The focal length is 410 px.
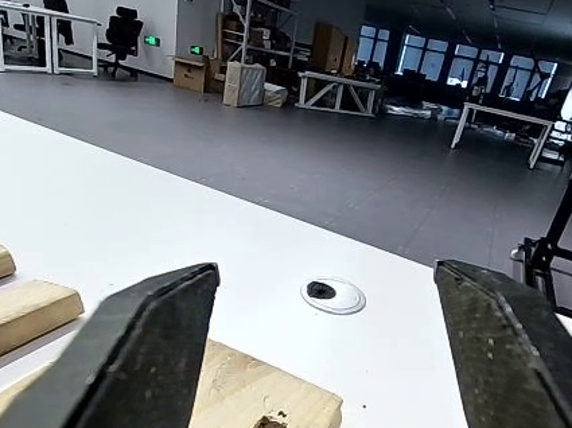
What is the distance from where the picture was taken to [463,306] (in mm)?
79

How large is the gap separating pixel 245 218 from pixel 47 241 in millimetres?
202

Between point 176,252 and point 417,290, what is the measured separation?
236 mm

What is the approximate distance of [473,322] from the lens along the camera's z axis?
7.5 centimetres

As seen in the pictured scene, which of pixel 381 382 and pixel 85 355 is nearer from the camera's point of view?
pixel 85 355

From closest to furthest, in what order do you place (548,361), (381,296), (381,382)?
(548,361) → (381,382) → (381,296)

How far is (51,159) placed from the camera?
1.927 feet

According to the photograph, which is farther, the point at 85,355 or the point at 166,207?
the point at 166,207

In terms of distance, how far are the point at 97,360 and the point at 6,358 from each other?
0.786 ft

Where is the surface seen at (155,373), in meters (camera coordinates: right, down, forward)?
(-0.022, 0.027, 0.069)

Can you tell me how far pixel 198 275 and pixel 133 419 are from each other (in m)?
0.034

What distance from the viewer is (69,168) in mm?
563

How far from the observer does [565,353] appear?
5.6cm

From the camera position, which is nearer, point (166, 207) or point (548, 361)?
point (548, 361)

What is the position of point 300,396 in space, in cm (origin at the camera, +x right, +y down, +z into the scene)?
(0.8, 9.7, 21.0)

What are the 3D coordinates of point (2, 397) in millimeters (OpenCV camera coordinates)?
(-135, 88, 198)

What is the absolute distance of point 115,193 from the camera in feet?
1.675

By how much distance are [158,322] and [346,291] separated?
311 mm

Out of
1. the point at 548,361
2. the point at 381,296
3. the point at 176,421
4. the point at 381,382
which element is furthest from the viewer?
the point at 381,296

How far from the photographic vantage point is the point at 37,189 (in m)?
0.490

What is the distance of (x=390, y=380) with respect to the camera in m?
0.267

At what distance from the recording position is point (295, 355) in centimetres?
27.9

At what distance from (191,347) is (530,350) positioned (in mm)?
64
